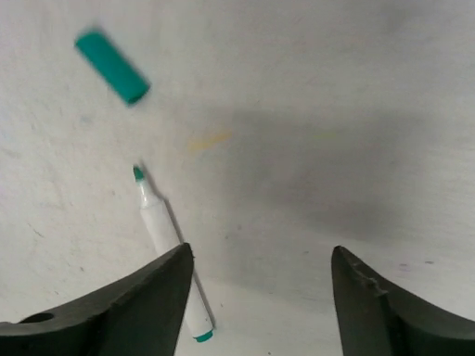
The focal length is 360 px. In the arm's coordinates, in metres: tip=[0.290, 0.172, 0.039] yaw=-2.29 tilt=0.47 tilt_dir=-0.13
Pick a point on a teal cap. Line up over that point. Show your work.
Teal cap: pixel (92, 43)
Where the gripper would land: (279, 222)
Offset right in the picture ≈ -0.076 m
Offset up in the picture ≈ 0.077 m
Picture right, in the arm's axes = (cos(yaw), sin(yaw)) = (cos(-2.29), sin(-2.29)) = (-0.659, -0.752)
Picture up, in the arm's axes = (-sin(yaw), cos(yaw)) = (0.752, -0.659)
Move = offset right × picture right + offset up × picture up = -0.076 × (-0.659, -0.752) + 0.077 × (0.752, -0.659) = (0.108, 0.006) m
New position = tip + move = (0.290, 0.172) + (0.108, 0.006) = (0.398, 0.178) m
Length of the move = √(0.108² + 0.006²) = 0.108 m
Lined up before the move (within 0.02 m)? 0.108 ≥ 0.02, so no
